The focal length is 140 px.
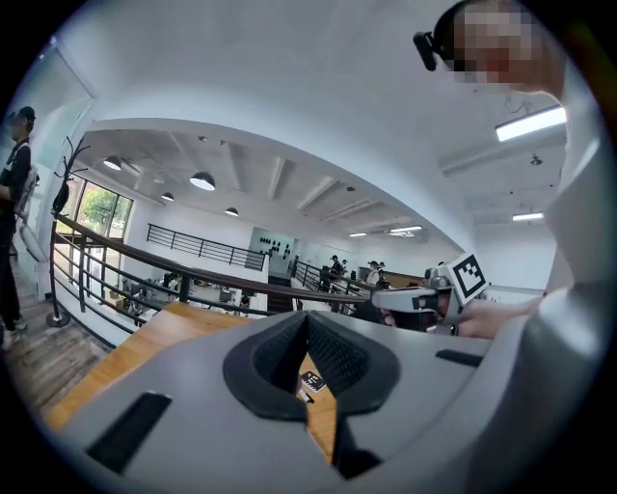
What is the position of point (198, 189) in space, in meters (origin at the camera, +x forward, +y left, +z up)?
(5.745, 5.183, 2.527)

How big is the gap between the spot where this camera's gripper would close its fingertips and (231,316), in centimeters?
102.8

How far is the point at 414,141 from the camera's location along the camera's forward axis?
1.805 meters

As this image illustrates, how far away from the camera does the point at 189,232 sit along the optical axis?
5.887 meters

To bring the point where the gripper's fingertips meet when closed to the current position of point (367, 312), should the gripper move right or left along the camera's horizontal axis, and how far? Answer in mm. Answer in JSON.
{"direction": "right", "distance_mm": 311}

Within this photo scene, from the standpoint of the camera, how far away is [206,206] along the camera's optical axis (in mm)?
5985

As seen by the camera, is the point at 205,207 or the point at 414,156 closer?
the point at 414,156

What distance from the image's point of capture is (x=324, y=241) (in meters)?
7.703

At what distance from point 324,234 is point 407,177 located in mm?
6003

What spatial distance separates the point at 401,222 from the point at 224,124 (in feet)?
21.290

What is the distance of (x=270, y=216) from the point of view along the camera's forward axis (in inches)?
272.25

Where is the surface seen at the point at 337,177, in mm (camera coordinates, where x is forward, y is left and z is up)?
(1512, -346, 729)

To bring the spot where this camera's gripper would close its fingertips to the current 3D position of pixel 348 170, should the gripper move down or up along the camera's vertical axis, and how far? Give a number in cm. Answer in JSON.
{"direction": "up", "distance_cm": 79.4}

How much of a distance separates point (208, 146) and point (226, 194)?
9.891ft

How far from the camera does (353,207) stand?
5693 mm

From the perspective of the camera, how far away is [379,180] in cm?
152.8

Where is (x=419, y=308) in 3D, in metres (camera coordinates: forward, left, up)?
(0.164, -0.160, -0.093)

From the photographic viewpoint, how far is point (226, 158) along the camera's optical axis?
13.139 feet

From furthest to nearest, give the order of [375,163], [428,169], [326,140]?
[428,169] > [375,163] > [326,140]

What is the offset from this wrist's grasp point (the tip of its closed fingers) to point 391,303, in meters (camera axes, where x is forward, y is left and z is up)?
(0.076, -0.117, -0.036)

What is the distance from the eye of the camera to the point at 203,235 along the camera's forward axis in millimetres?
6138

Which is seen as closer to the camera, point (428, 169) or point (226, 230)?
point (428, 169)

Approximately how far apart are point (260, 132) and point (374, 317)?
63.32 inches

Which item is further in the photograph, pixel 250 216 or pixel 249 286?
pixel 250 216

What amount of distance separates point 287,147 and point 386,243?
673.3 cm

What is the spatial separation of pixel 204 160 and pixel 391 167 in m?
5.639

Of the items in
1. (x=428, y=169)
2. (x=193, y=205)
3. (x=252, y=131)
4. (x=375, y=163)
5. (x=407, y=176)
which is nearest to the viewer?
(x=252, y=131)
